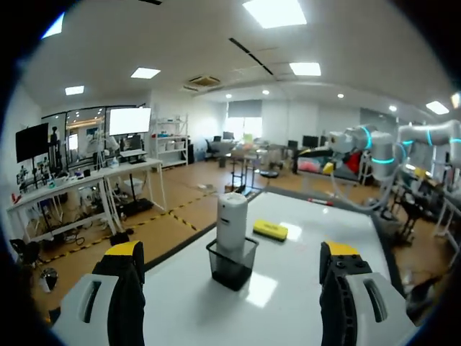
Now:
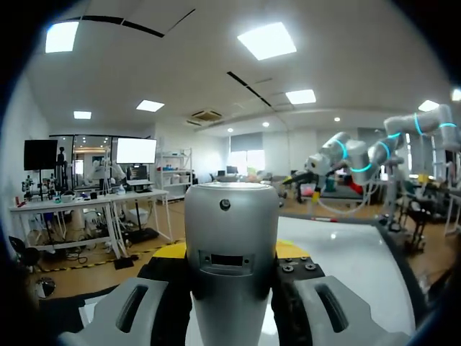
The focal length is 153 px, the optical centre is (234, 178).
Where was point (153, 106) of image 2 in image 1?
[148, 73]
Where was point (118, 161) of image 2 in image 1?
[111, 133]
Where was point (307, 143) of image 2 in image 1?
[308, 114]
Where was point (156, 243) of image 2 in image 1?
[151, 214]
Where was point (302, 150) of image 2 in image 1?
[302, 121]
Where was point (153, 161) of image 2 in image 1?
[147, 129]
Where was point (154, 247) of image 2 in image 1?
[148, 219]
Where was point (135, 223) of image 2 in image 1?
[130, 194]
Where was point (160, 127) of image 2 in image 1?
[156, 93]
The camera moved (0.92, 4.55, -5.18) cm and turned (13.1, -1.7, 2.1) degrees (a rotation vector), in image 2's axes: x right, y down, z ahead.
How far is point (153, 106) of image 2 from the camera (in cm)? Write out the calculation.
Same point in image 1: (148, 73)
Lens distortion: too large to triangulate
Depth ≈ 305.3 cm
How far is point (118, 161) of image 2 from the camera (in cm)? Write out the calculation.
Same point in image 1: (111, 133)
Lens distortion: too large to triangulate
Depth ≈ 161.8 cm
